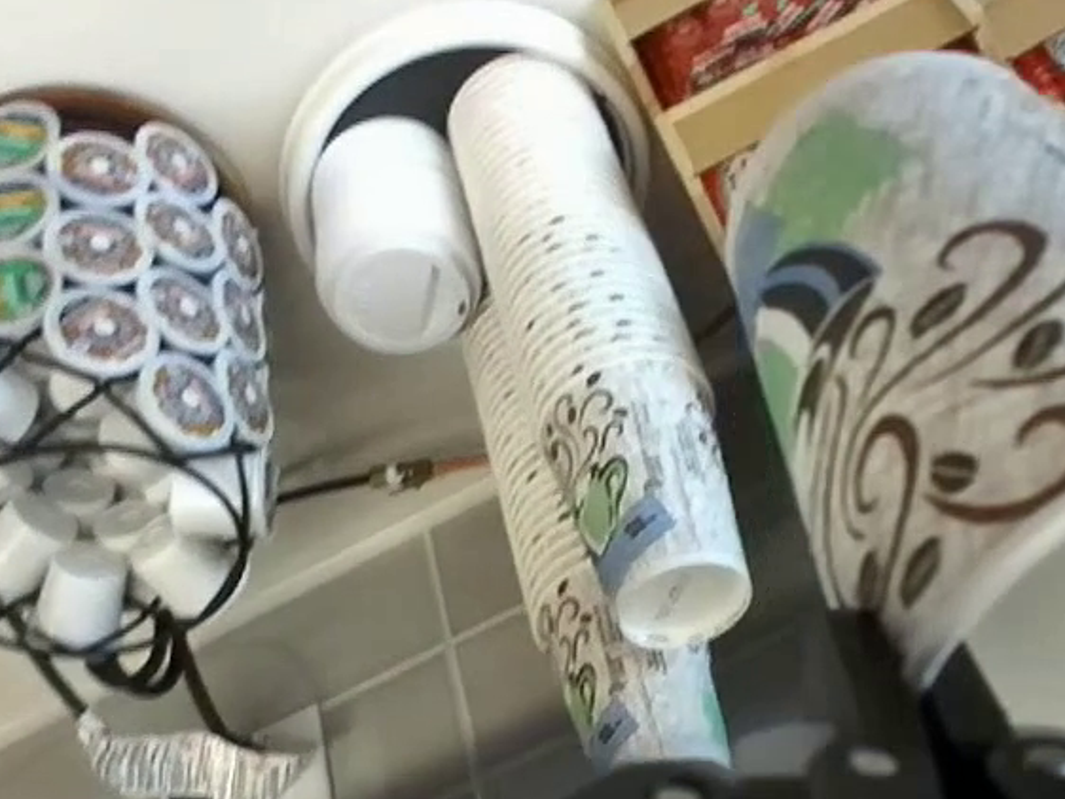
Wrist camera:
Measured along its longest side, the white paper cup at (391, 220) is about 5 inches.
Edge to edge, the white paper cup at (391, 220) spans 3 inches.
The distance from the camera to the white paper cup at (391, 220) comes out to 29 inches.
